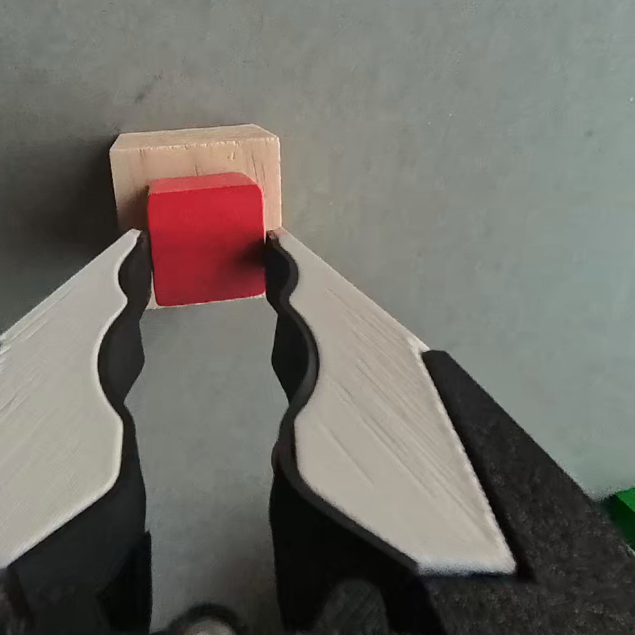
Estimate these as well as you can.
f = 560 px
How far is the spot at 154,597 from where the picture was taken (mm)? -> 288 millimeters.
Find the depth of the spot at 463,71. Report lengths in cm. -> 22.2 centimeters.
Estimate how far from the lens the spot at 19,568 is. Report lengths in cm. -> 5.9 centimeters.
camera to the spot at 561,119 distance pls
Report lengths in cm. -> 24.1 centimeters.
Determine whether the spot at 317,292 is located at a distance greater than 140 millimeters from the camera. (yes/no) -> No.
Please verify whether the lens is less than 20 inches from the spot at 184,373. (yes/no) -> Yes.
